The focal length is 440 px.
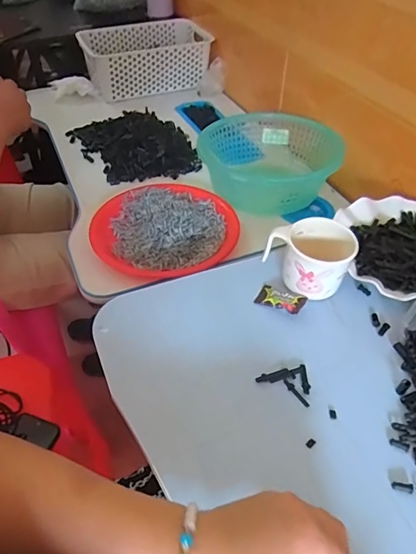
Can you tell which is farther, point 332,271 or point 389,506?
point 332,271

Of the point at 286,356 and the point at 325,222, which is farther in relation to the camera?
the point at 325,222

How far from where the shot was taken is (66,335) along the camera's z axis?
144.4 cm

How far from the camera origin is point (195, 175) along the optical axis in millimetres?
868

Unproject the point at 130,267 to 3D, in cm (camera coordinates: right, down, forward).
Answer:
(-11.6, -1.4, 65.5)

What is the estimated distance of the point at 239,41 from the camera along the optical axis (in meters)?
1.07

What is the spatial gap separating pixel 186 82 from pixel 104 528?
3.516 feet

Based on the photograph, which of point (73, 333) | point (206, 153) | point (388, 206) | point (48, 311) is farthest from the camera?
point (73, 333)

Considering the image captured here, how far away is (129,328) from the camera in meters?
0.50

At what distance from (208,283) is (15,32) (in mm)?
1174

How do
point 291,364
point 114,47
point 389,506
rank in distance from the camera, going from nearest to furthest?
point 389,506
point 291,364
point 114,47

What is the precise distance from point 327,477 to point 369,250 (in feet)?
0.94

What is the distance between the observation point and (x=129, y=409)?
17.44 inches

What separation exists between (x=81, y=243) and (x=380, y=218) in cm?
44.4

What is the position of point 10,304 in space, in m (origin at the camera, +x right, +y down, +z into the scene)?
(-0.406, 0.057, 0.890)

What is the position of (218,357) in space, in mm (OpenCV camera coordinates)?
(11, 87, 477)

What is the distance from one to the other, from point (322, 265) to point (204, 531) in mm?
295

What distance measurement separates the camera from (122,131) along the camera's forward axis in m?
0.94

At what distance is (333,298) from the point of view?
534 millimetres

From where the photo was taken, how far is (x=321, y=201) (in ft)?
2.57

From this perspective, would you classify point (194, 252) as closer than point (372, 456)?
No

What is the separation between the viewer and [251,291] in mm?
540

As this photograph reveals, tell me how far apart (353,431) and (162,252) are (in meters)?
0.37
